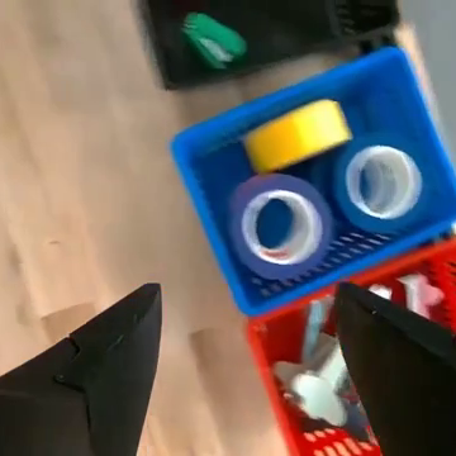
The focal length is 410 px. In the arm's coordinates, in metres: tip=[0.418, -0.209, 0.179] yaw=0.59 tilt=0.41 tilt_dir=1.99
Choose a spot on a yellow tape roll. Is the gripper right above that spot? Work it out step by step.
Yellow tape roll: at (310, 128)
Where the gripper would land: (211, 268)
Offset right in the picture ≈ 0.052 m
Offset up in the picture ≈ 0.083 m
Picture right, in the arm's axes = (cos(yaw), sin(yaw)) = (cos(0.59), sin(0.59)) = (0.831, 0.556)
Picture up, in the arm's axes = (-sin(yaw), cos(yaw)) = (-0.556, 0.831)
Move = offset right × picture right + offset up × picture up = 0.052 × (0.831, 0.556) + 0.083 × (-0.556, 0.831) = (-0.003, 0.098) m
Target = tip + move = (0.418, -0.209) + (-0.003, 0.098) = (0.415, -0.111) m
Distance to move = √((-0.003)² + 0.098²) = 0.098 m
Lined up (within 0.02 m)? 0.098 ≥ 0.02, so no
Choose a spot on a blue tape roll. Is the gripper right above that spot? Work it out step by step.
Blue tape roll: at (281, 261)
Where the gripper would land: (211, 268)
Offset right in the picture ≈ 0.038 m
Offset up in the picture ≈ 0.007 m
Picture right, in the arm's axes = (cos(yaw), sin(yaw)) = (cos(0.59), sin(0.59)) = (0.831, 0.556)
Picture up, in the arm's axes = (-sin(yaw), cos(yaw)) = (-0.556, 0.831)
Move = offset right × picture right + offset up × picture up = 0.038 × (0.831, 0.556) + 0.007 × (-0.556, 0.831) = (0.028, 0.027) m
Target = tip + move = (0.418, -0.209) + (0.028, 0.027) = (0.446, -0.182) m
Distance to move = √(0.028² + 0.027²) = 0.039 m
Lined up (within 0.02 m)? 0.039 ≥ 0.02, so no
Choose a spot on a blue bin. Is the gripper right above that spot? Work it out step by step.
Blue bin: at (369, 84)
Where the gripper would land: (211, 268)
Offset right in the picture ≈ 0.102 m
Offset up in the picture ≈ 0.123 m
Picture right, in the arm's axes = (cos(yaw), sin(yaw)) = (cos(0.59), sin(0.59)) = (0.831, 0.556)
Picture up, in the arm's axes = (-sin(yaw), cos(yaw)) = (-0.556, 0.831)
Move = offset right × picture right + offset up × picture up = 0.102 × (0.831, 0.556) + 0.123 × (-0.556, 0.831) = (0.016, 0.159) m
Target = tip + move = (0.418, -0.209) + (0.016, 0.159) = (0.434, -0.050) m
Distance to move = √(0.016² + 0.159²) = 0.160 m
Lined up (within 0.02 m)? 0.160 ≥ 0.02, so no
